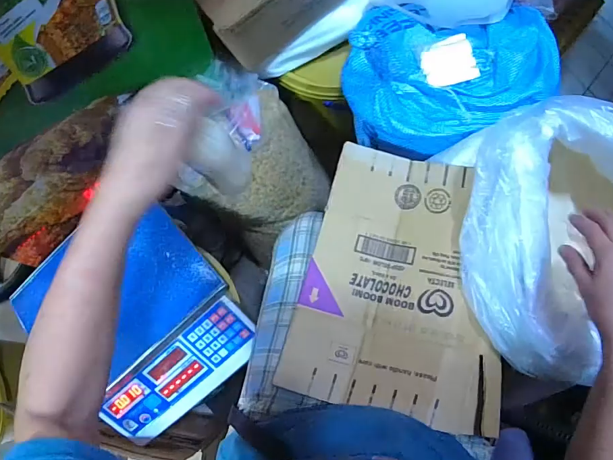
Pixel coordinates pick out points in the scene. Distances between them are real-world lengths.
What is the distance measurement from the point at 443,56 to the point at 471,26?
8.1 cm

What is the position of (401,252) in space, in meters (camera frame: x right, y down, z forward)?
(0.119, 0.029, 0.509)

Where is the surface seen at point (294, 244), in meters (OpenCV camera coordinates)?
(-0.015, 0.019, 0.531)

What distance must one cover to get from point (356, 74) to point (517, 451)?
0.730 meters

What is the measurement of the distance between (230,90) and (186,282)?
0.301m

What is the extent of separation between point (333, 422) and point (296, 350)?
115mm

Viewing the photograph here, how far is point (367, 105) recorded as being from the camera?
0.553 meters

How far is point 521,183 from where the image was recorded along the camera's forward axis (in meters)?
0.418

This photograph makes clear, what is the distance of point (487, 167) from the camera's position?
437mm

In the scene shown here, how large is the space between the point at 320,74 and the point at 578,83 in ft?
3.000

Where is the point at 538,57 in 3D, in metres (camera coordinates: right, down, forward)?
(0.369, -0.263, 0.539)

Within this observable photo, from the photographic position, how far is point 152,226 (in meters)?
0.564

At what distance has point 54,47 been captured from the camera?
34.0cm

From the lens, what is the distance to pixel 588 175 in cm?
48.8

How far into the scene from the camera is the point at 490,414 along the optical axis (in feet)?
1.378

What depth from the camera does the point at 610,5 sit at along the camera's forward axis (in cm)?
116.1

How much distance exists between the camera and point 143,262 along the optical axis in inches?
21.59
